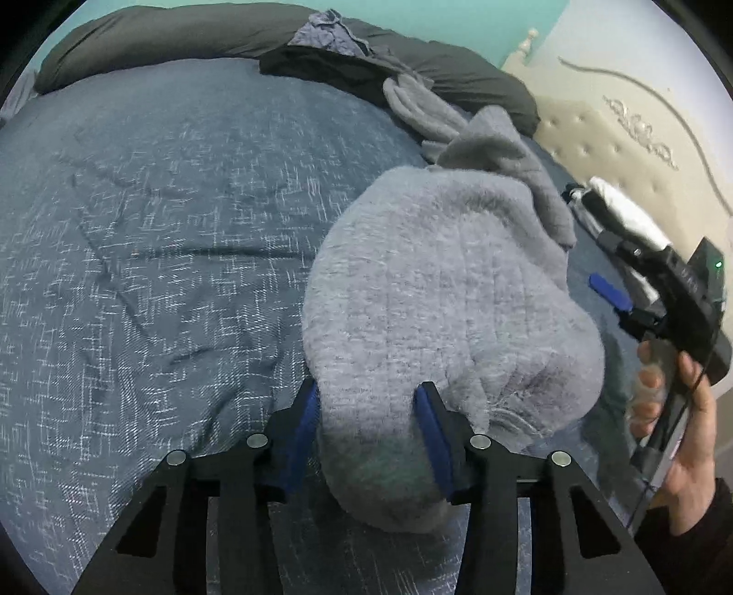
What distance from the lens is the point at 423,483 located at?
101mm

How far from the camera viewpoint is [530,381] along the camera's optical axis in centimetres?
12.3

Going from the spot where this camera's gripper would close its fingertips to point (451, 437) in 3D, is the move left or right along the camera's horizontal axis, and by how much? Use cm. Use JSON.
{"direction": "right", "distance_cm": 2.7}

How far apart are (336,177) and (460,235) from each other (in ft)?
0.507

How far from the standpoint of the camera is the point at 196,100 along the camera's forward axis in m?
0.267

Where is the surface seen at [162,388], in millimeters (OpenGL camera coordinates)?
(-104, -39, -113)

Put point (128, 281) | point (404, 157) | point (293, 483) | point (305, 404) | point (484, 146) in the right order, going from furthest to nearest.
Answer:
point (404, 157) > point (484, 146) > point (128, 281) > point (305, 404) > point (293, 483)

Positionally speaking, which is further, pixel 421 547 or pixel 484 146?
pixel 484 146

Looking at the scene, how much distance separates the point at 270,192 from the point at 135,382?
175mm

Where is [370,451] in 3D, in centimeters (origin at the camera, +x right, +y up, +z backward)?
(0.2, -5.8, -10.7)

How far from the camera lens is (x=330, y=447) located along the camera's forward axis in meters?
0.110

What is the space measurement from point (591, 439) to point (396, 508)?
236 mm

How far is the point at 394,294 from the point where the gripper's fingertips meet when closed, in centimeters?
4.5

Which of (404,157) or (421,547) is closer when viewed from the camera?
(421,547)

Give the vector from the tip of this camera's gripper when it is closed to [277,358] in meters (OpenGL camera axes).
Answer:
(-0.048, 0.009, -0.017)

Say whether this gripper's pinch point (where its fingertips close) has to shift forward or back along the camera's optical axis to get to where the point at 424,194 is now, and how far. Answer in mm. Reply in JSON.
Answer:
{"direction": "forward", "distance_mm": 28}

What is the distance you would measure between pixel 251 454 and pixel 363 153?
0.337 meters

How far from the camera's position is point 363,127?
36.3 cm

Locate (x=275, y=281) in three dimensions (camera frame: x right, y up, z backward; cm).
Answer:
(-5.7, 1.9, -17.1)

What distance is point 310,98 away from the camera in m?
0.379

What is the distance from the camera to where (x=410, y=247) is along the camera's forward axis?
14.8 centimetres

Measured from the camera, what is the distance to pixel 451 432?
0.265 ft

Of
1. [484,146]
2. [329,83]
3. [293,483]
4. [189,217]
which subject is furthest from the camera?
[329,83]

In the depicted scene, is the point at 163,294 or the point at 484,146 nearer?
the point at 163,294

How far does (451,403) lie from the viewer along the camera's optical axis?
0.118 metres

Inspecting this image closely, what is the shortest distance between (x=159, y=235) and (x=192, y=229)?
25mm

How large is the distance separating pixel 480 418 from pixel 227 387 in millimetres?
123
